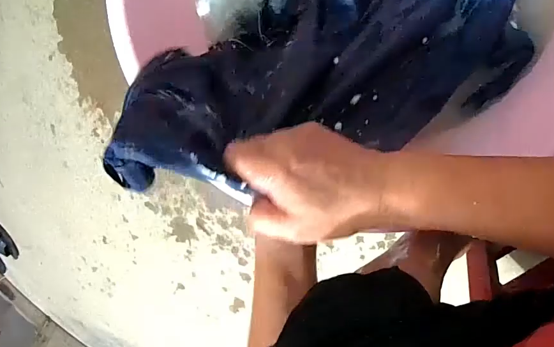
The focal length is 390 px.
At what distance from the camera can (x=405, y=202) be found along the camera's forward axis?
255 mm

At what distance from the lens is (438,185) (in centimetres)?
24.7

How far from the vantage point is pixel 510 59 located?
398 mm

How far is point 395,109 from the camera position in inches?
14.97

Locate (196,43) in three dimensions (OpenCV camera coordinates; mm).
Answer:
(-118, -167, 502)

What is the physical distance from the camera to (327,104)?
1.186 ft

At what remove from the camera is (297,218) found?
27.7 centimetres

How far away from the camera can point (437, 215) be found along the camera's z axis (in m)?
0.244

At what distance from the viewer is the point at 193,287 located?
3.231 ft

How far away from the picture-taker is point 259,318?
14.64 inches
